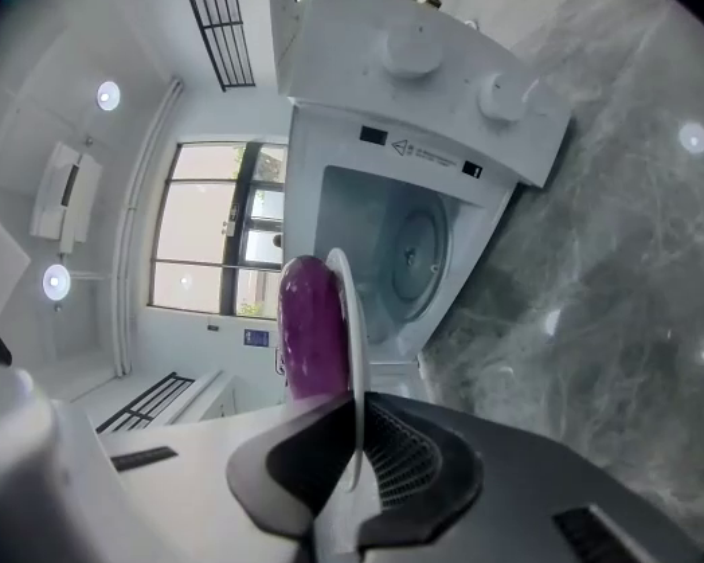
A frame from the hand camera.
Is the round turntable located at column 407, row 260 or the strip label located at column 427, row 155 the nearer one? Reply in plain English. In the depth comparison of the round turntable located at column 407, row 260 and the strip label located at column 427, row 155, the closer one is the strip label.
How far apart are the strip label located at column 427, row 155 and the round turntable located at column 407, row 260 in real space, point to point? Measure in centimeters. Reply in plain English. In the real scene, the strip label located at column 427, row 155 and the round turntable located at column 407, row 260 are separated by 23.0 centimeters, point to point.
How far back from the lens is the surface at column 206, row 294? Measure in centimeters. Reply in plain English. The surface at column 206, row 294 sits 331.7 centimeters from the camera.
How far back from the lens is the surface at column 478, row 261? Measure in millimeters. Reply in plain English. From the lens, the surface at column 478, row 261 is about 253 millimeters away.
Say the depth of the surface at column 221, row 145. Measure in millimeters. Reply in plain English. The z-distance from the camera to the surface at column 221, row 145 is 3320 millimeters.
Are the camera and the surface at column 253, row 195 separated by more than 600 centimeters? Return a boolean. False
